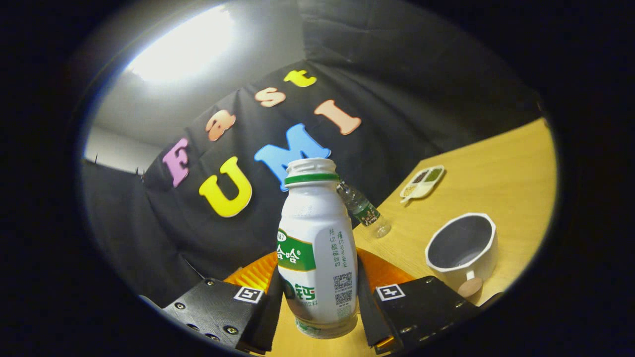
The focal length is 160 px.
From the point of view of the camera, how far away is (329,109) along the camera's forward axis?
36.37 inches

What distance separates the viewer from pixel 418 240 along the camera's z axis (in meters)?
0.273

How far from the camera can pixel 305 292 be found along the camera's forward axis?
0.080 meters

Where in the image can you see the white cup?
(462, 246)

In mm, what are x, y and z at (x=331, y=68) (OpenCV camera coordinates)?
(65, -1022, 937)

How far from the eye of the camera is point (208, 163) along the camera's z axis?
2.645 ft

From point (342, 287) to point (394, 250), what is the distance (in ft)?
0.905

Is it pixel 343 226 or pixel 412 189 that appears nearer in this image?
pixel 343 226

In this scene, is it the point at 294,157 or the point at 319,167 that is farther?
the point at 294,157

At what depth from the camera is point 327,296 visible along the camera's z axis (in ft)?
0.265

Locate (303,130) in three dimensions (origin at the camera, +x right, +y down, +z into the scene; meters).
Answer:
(-0.111, -0.356, 0.881)

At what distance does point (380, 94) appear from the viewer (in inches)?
34.13

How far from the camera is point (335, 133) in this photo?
2.918 ft

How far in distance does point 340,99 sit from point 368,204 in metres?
0.894

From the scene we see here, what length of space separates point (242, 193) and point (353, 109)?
0.880 m

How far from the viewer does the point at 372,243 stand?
15.59 inches

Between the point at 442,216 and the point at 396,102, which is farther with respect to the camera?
the point at 396,102

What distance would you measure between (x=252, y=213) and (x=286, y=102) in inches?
32.16
